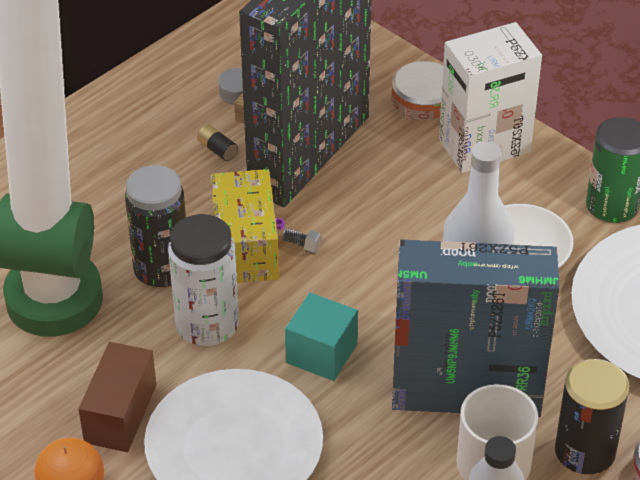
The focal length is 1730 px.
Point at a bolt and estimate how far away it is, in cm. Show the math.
Location: (304, 239)
Edges: (283, 232), (320, 244)
Size in pixels = sqrt((320 - 283)**2 + (244 - 232)**2) = 39 px
True size ~ 4.9 cm
Depth = focal length * true size / size in pixels = 1730 * 4.9 / 39 = 217.4 cm
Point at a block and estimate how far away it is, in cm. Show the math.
Location: (117, 396)
Edges: (97, 445), (138, 347)
Size in pixels = sqrt((138 - 97)**2 + (445 - 347)**2) = 106 px
True size ~ 11.5 cm
Depth = focal length * true size / size in pixels = 1730 * 11.5 / 106 = 187.7 cm
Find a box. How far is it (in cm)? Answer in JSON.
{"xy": [302, 85], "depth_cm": 203.5}
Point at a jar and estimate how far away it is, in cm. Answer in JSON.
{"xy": [153, 221], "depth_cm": 195.3}
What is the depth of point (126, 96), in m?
2.276
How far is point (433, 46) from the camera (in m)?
3.476
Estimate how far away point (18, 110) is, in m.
1.812
